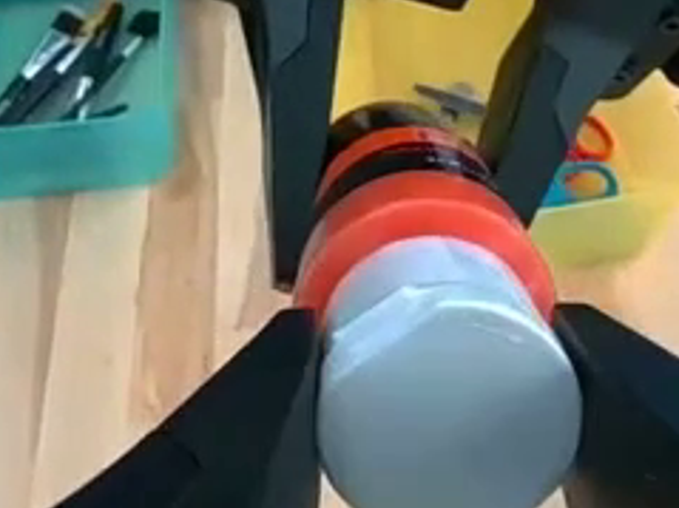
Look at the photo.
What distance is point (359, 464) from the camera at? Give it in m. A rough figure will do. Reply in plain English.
About 0.09 metres from the camera.
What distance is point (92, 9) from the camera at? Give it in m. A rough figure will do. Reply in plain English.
About 0.63 metres from the camera.
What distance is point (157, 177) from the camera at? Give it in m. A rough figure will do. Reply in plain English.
About 0.56 metres from the camera.
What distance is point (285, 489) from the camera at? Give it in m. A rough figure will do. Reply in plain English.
About 0.08 metres from the camera.
